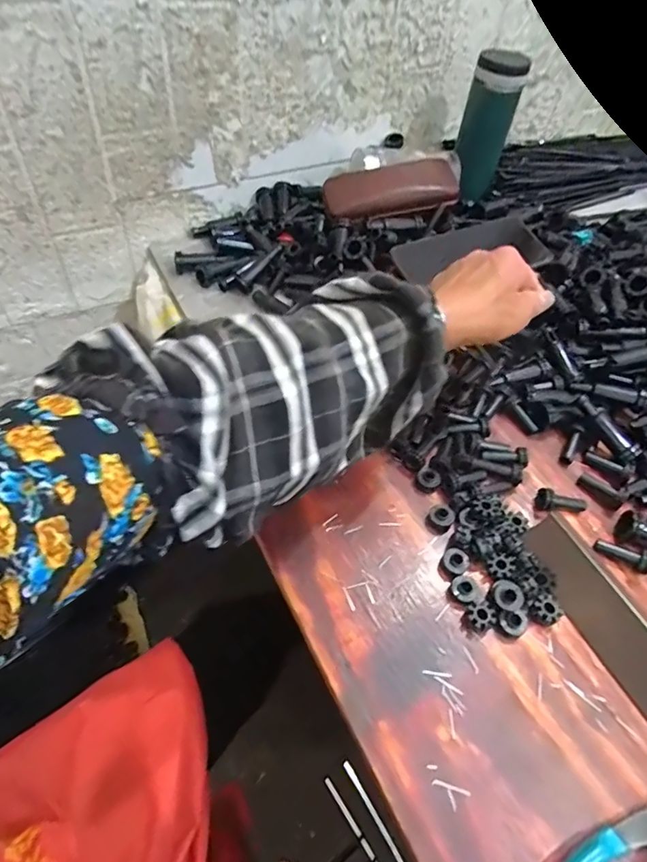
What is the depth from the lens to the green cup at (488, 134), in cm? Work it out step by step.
Edge pixels: (511, 50), (461, 199)
Physical span parallel to the image plane ≈ 18.8 cm
Span in pixels = √((511 − 461)² + (199 − 50)²) = 157 px
Focal length ≈ 490 px
Depth = focal length × physical span / span in pixels = 490 × 18.8 / 157 = 58.7 cm
